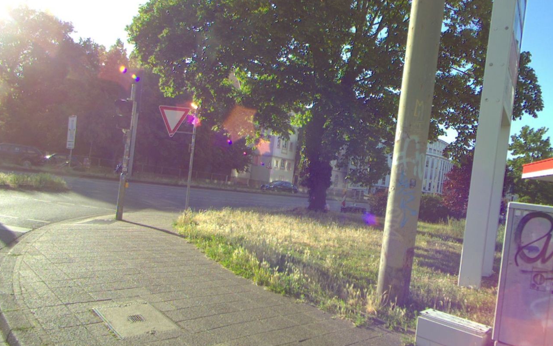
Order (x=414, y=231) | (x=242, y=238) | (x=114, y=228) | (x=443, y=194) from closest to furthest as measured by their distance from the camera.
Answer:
(x=414, y=231)
(x=242, y=238)
(x=114, y=228)
(x=443, y=194)

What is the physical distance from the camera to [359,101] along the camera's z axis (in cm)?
1197

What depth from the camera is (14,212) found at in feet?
34.9

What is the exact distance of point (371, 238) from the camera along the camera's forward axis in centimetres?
1095

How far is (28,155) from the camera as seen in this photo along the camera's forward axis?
93.6 feet

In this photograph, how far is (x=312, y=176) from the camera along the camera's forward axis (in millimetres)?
18288

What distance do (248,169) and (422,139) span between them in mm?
53704

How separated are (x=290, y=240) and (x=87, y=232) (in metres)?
3.93

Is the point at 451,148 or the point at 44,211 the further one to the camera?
the point at 451,148

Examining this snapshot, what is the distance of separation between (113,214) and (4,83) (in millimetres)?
55454

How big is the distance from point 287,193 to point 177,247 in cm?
3533

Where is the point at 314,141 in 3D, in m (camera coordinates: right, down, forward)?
(1.63, -1.25, 18.18)

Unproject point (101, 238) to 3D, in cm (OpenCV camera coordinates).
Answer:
(-311, 114, 778)

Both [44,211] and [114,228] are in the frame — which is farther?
[44,211]

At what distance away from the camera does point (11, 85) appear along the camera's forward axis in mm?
58147

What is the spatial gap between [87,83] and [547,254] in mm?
49228

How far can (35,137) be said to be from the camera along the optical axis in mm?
48960

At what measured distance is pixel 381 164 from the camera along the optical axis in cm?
1236

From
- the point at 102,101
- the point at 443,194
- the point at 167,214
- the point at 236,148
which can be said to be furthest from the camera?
the point at 236,148

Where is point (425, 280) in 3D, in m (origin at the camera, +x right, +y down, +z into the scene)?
(2.14, 1.49, 6.02)

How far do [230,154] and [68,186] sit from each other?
33.9 m

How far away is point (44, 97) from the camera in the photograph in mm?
51455

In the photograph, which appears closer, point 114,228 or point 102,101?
point 114,228
